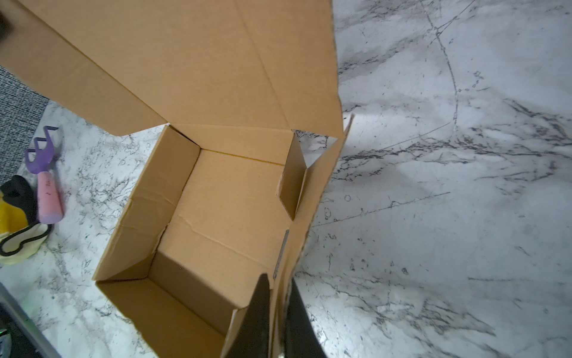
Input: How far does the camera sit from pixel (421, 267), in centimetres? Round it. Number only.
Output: 15
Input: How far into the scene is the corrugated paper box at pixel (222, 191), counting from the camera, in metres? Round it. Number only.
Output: 0.22
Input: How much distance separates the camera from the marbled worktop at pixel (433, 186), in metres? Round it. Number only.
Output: 0.16
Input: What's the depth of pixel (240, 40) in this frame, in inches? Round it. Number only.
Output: 3
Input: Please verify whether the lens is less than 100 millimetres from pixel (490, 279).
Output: no
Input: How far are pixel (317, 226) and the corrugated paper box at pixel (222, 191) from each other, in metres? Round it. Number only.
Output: 0.11
